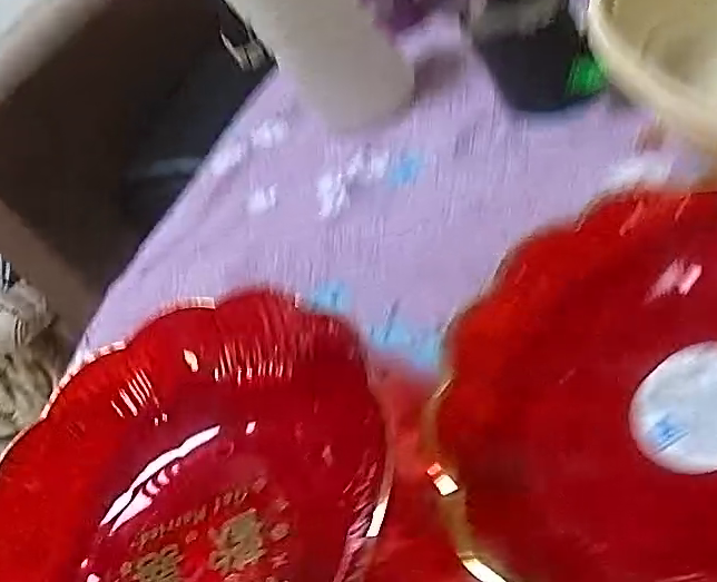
Q1. Measure pixel x=556, y=390 to pixel x=165, y=195, straight line. Answer in cm.
A1. 125.9 centimetres

Q2. If you measured from the camera, would pixel x=165, y=195 or pixel x=449, y=418 be closer?
A2. pixel x=449, y=418

Q3. How far is pixel x=31, y=115 from where the picture was taken? Answer in cm.
A3. 125.6 centimetres

Q4. Check the photo: how much farther is pixel x=556, y=390 than pixel x=464, y=553? Answer in cm.
A4. 5.7 centimetres

Q5. Depth of pixel x=625, y=224 from the viewer? Answer in cm.
A5. 22.6 centimetres

